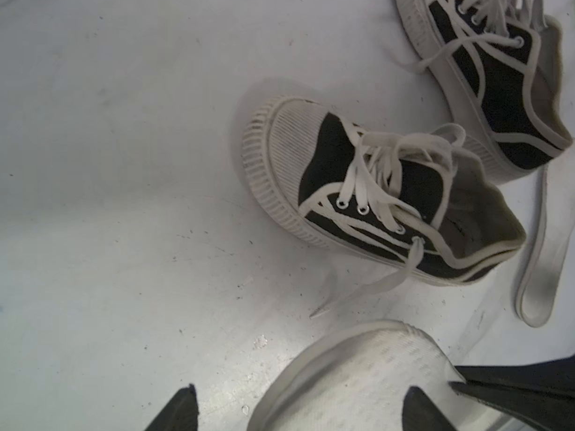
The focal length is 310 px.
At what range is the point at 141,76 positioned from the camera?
0.22 meters

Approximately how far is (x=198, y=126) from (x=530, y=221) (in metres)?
0.40

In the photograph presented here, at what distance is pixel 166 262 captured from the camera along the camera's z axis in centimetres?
22.4

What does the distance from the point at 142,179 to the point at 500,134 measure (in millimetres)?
306

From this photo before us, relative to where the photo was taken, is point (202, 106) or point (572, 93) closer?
point (202, 106)

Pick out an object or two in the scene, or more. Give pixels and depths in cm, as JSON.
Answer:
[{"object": "black-and-white laced shoe", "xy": [388, 193], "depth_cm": 21.6}]

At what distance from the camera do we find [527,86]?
261mm

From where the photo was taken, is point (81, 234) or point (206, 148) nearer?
point (81, 234)

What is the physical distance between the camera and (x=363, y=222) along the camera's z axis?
0.23 meters

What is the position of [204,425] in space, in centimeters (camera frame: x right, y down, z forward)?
(-6.1, 14.6, 23.1)

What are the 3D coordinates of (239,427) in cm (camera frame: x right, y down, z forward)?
(-3.7, 15.3, 24.1)

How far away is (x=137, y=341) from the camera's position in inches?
8.50

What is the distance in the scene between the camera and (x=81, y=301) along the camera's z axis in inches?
8.06

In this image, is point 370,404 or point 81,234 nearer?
point 370,404

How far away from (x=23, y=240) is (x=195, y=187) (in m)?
0.11

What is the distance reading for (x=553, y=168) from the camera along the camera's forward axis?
1.266 feet

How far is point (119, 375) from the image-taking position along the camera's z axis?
0.21m

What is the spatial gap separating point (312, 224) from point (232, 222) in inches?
2.44
